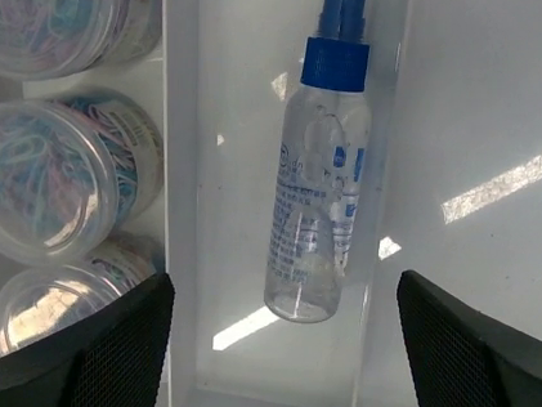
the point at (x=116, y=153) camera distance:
19 centimeters
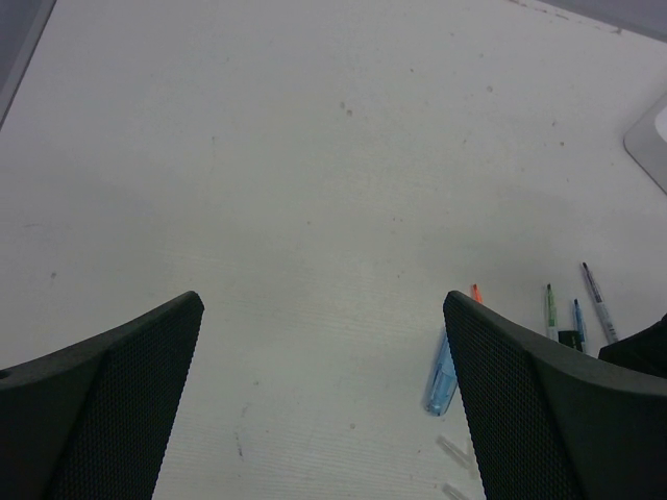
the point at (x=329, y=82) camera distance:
44 centimeters
